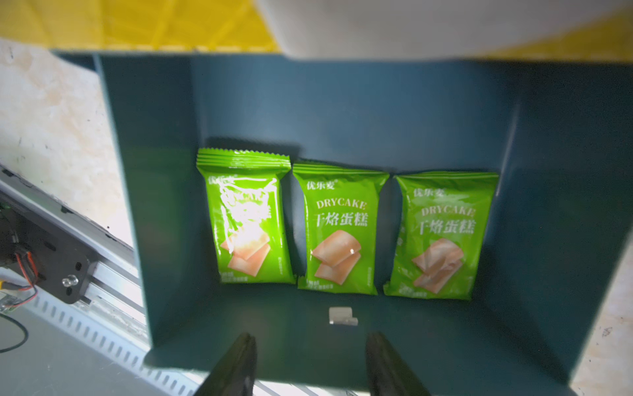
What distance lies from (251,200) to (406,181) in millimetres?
125

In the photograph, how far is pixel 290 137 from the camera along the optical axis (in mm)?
181

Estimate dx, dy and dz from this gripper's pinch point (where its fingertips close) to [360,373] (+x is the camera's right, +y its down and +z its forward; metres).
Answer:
(0.026, 0.048, 0.047)

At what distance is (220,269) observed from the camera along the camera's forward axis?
0.673 ft

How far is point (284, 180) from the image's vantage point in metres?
0.191

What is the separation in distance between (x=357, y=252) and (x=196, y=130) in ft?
0.544

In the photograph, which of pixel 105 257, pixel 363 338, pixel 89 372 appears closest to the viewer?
pixel 363 338

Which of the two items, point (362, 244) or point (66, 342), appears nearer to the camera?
point (362, 244)

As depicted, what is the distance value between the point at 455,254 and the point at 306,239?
127 millimetres

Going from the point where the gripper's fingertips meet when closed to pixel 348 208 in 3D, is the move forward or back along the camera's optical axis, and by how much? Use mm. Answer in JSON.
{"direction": "forward", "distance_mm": 88}

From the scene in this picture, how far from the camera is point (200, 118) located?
0.184 meters

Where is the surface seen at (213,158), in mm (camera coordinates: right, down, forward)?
(-80, -37, 179)

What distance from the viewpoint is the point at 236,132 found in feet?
0.601

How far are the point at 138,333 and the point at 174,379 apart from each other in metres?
0.070

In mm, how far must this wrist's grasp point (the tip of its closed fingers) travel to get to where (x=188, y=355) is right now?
111

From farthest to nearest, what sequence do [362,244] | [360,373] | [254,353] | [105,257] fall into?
[105,257], [362,244], [360,373], [254,353]

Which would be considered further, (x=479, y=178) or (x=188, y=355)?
(x=479, y=178)

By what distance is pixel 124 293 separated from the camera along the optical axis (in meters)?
0.257

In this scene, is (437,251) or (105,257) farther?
(105,257)

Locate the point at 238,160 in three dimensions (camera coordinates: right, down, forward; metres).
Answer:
(-0.059, -0.035, 0.178)

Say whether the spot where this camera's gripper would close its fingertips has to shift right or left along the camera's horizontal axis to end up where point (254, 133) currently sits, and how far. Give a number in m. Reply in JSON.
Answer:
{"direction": "left", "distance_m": 0.053}

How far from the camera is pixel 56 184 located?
24.0 cm

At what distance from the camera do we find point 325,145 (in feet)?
0.596

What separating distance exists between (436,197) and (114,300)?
355 millimetres

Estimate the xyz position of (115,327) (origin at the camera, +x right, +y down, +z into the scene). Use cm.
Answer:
(-23.3, 13.2, 26.1)

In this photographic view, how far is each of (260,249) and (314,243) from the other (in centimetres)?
4.7

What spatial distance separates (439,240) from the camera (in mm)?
182
